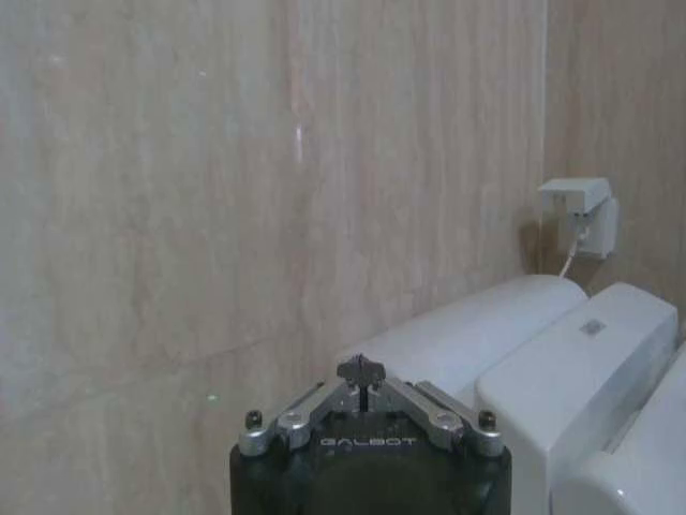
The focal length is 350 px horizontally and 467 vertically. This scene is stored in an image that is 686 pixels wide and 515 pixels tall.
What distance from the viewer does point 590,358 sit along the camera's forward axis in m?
0.332

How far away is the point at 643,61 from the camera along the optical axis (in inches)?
26.70

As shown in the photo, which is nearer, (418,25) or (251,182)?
(251,182)

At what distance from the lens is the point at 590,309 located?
16.34 inches

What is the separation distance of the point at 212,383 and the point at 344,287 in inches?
7.49

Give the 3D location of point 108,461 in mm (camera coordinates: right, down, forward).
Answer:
(-217, 134, 313)

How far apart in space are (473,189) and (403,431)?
592mm

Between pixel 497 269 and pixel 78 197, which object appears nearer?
pixel 78 197

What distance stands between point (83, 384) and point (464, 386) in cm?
34.9

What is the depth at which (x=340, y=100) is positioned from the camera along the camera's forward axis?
0.455 m

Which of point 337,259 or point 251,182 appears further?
point 337,259

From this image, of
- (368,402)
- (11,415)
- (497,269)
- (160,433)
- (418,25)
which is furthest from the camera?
(497,269)

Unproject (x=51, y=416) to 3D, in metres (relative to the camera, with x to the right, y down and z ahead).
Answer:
(-0.249, 0.095, 0.290)

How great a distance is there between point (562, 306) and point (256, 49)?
46.7 centimetres

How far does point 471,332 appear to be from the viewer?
40.4 cm

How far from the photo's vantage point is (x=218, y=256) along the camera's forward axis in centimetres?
36.9

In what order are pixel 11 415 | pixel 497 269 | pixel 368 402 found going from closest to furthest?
pixel 368 402 < pixel 11 415 < pixel 497 269

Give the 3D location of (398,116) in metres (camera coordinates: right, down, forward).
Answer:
(0.076, -0.168, 0.523)

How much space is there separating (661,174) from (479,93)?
15.00 inches

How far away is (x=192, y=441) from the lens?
35.7cm

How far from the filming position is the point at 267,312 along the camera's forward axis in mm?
405

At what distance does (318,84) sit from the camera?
43.5 centimetres

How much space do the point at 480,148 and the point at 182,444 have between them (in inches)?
24.03
